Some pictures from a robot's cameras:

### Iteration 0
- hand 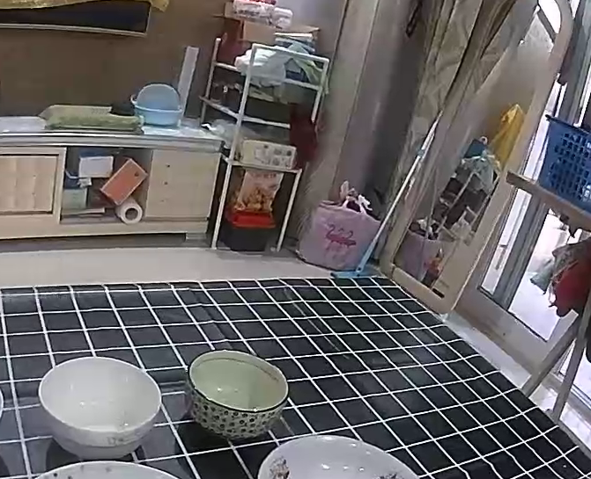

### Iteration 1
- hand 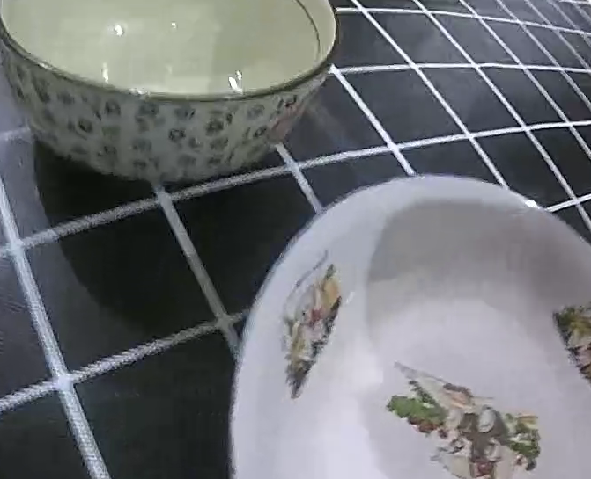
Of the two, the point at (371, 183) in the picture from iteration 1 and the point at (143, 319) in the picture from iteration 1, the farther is the point at (371, 183) in the picture from iteration 1.
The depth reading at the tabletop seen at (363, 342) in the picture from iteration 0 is 79.1 cm.
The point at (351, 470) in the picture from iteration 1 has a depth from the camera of 14.0 cm.
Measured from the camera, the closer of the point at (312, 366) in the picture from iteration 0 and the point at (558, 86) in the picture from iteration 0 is the point at (312, 366) in the picture from iteration 0.
